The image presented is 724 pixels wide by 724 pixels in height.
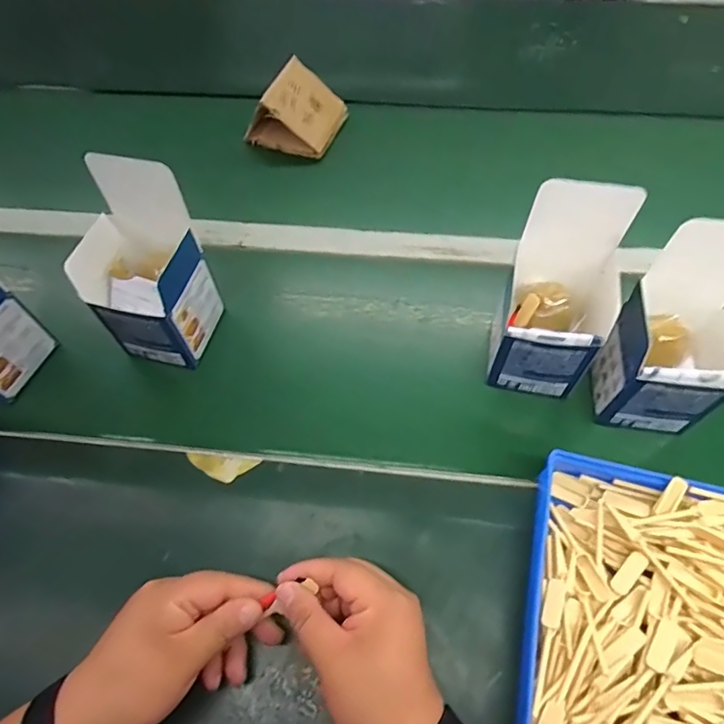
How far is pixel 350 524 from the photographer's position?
0.435m

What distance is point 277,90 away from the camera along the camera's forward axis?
0.642 m

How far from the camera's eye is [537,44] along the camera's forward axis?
78.6cm

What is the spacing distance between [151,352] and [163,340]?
1.42 inches

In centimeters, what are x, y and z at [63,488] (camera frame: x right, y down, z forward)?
(-27.7, 11.7, 45.9)

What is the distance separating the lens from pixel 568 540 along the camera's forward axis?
394 millimetres

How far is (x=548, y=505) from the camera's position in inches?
16.11

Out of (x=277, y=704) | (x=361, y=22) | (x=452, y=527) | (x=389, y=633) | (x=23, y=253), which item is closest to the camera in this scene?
(x=389, y=633)

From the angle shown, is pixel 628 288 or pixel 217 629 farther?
pixel 628 288

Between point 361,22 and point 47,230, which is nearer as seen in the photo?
point 47,230

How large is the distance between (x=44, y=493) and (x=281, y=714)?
283mm

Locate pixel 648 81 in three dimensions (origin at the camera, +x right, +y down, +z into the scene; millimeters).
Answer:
(513, -502, 885)

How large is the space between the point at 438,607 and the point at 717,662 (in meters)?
0.190

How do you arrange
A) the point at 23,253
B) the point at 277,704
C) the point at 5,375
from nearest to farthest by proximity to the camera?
the point at 277,704 → the point at 5,375 → the point at 23,253

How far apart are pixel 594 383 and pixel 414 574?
24.9 cm

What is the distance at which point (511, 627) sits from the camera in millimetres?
384

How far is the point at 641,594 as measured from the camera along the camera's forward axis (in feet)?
1.199

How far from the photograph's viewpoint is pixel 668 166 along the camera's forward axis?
81.2 cm

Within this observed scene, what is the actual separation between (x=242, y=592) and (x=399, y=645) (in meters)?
0.118

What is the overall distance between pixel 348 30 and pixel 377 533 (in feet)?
2.900

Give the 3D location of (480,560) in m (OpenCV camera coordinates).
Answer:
(0.099, 0.166, 0.413)

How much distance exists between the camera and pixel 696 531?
0.380 metres
